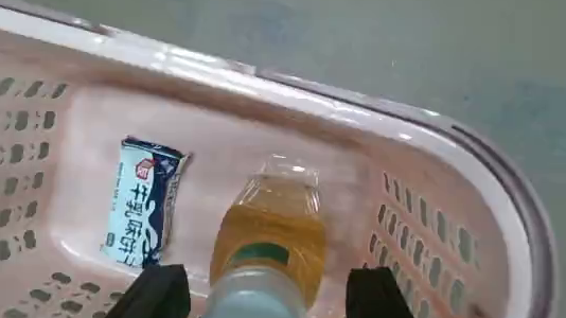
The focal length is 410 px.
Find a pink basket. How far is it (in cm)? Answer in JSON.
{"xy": [434, 209], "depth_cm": 19.8}
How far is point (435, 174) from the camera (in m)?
0.165
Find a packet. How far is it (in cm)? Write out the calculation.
Position in the image: (143, 205)
Endpoints: (125, 264), (157, 144)
Size in pixels = √((157 - 125)² + (264 - 144)²) = 124 px
True size ≈ 8.8 cm
Distance from the camera = focal length × true size / size in pixels = 410 × 8.8 / 124 = 29.1 cm
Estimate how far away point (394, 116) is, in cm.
13.5
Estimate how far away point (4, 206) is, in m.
0.265
